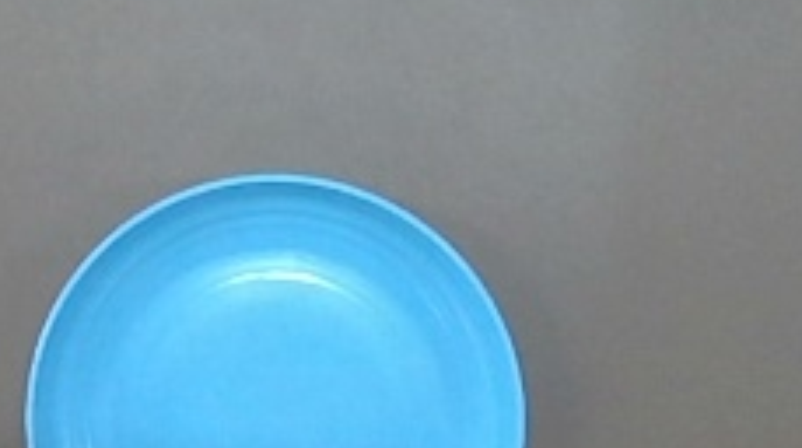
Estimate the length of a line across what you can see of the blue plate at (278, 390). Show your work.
Real size ≈ 19.5 cm
Edges: (29, 420), (523, 420)
Size in the image = 523 - 29 = 494 px
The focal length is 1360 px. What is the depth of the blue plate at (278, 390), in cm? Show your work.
Depth = focal length × real size / size in the image = 1360 × 19.5 / 494 = 53.7 cm
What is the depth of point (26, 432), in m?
0.537
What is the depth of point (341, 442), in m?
0.557
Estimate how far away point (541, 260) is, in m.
0.553
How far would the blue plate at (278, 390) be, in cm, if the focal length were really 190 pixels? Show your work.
Depth = focal length × real size / size in the image = 190 × 19.5 / 494 = 7.5 cm
